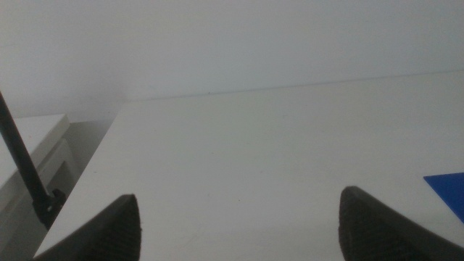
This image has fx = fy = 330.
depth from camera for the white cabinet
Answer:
591 millimeters
